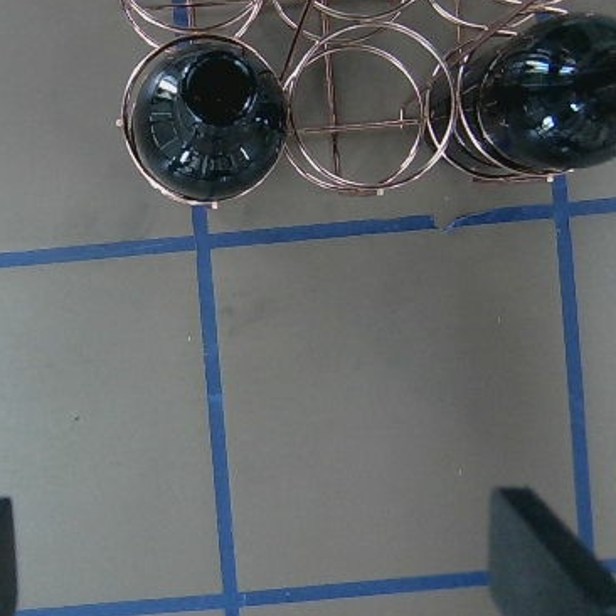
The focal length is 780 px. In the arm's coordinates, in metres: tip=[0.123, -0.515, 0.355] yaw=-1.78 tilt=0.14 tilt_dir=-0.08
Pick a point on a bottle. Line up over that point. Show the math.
Bottle: at (568, 95)
Where the gripper would land: (219, 332)
Error right in the image ≈ 0.151 m
Error up in the image ≈ 0.119 m
Image right, in the arm's axes = (cos(yaw), sin(yaw)) = (cos(-1.78), sin(-1.78)) = (-0.208, -0.978)
Image up, in the arm's axes = (-sin(yaw), cos(yaw)) = (0.978, -0.208)
Move = error right * image right + error up * image up = 0.151 * (-0.208, -0.978) + 0.119 * (0.978, -0.208) = (0.085, -0.172) m
New position = tip + move = (0.123, -0.515) + (0.085, -0.172) = (0.208, -0.687) m
Distance to move = sqrt(0.085^2 + (-0.172)^2) = 0.192 m
Lined up before the move (within 0.02 m)? 0.192 >= 0.02, so no
